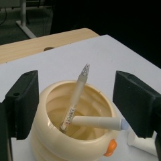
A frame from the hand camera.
Depth of pixel (115, 31) from the viewer? Answer in cm. Reply in plain English. -> The scene depth at pixel (115, 31) is 96.6 cm.
Estimate how far from the lens the translucent pen at (76, 97) is. Answer in cm. Reply in plain English. -> The camera is separated from the translucent pen at (76, 97) by 18.7 cm.
Guess how far the white marker at (98, 122) is from the lens. Answer in cm. Reply in plain English. -> The z-distance from the camera to the white marker at (98, 122) is 15.7 cm.
